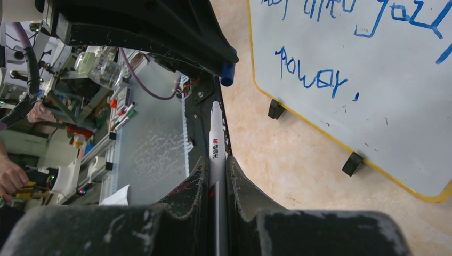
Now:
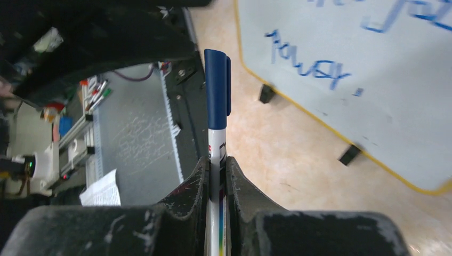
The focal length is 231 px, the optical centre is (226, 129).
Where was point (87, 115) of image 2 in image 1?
[111, 133]
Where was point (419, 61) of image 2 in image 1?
[404, 59]
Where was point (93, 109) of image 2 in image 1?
[117, 129]
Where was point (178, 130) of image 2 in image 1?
[191, 146]
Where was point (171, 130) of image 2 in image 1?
[185, 147]
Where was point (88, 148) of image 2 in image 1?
[107, 163]
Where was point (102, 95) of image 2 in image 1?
[127, 116]
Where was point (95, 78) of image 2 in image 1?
[124, 100]
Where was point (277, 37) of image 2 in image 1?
[284, 53]
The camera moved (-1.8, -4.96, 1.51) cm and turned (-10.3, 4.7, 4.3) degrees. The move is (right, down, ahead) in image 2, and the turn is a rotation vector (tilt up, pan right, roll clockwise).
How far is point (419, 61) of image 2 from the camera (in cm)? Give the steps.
Same point in image 1: (404, 59)
Lens distortion: small
With the camera's turn undone = (404, 59) rotated by (10.3, -4.7, -4.3) degrees = (380, 3)
Parallax in y = 3 - 61 = -58 px
Pixels from centre = 3 - 129 = -126 px
Depth = (focal length · move down - pixels from centre · move ahead) / parallax = (231 · (-4.96) - (-126) · 1.51) / (-58) = (-1145.76 - (-190.26)) / (-58) = -955.5 / (-58) = 16.5 cm
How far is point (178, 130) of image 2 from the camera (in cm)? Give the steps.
Same point in image 1: (191, 146)
Lens distortion: small
With the camera's turn undone = (191, 146) rotated by (10.3, -4.7, -4.3) degrees = (171, 108)
Parallax in y = 108 - 130 = -22 px
Pixels from centre = 108 - 129 = -21 px
Depth = (focal length · move down - pixels from centre · move ahead) / parallax = (231 · (-4.96) - (-21) · 1.51) / (-22) = (-1145.76 - (-31.71)) / (-22) = -1114.05 / (-22) = 50.6 cm
